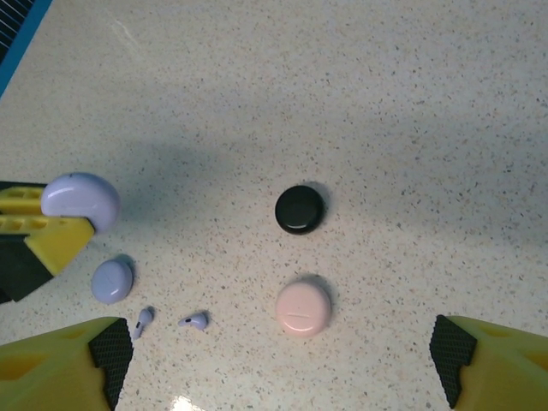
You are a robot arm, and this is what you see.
Before I pick it up, is the black case near (300, 209) wider than 0.09 m? No.
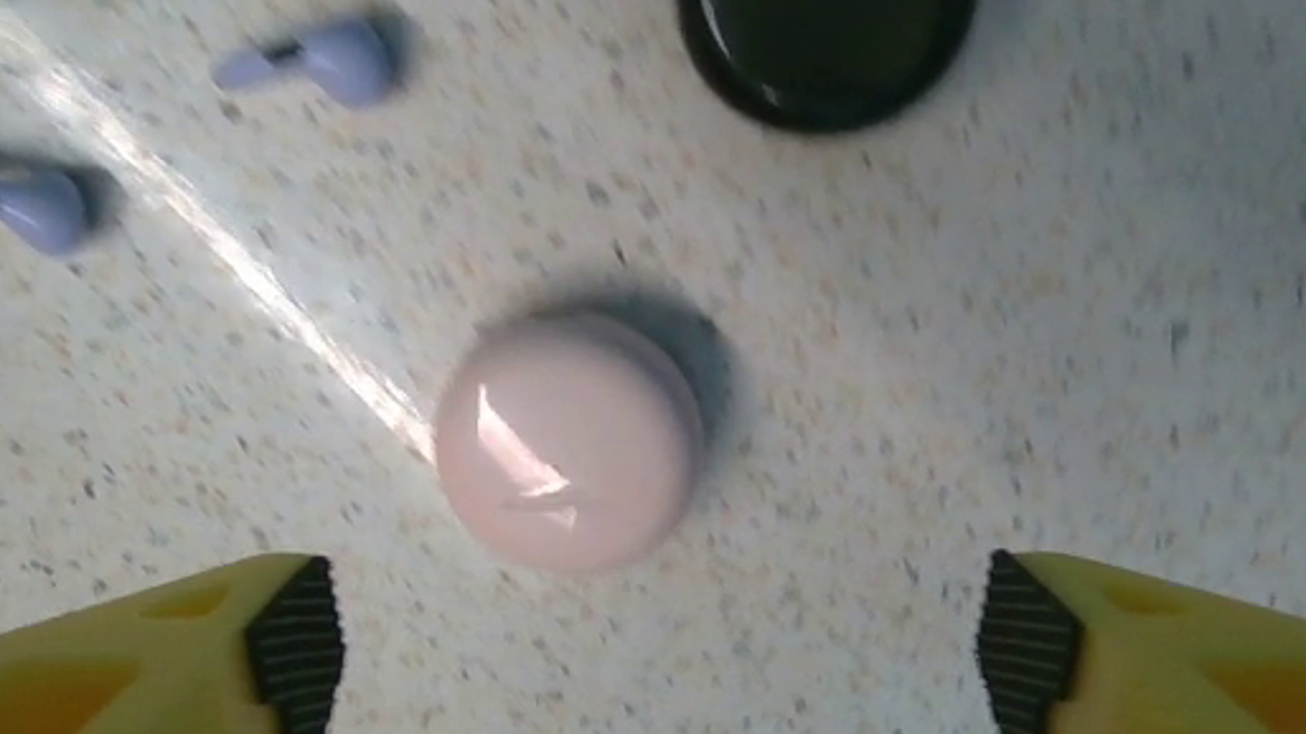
Before I pick it up, is the pink case near (572, 443) wider than 0.03 m? Yes.
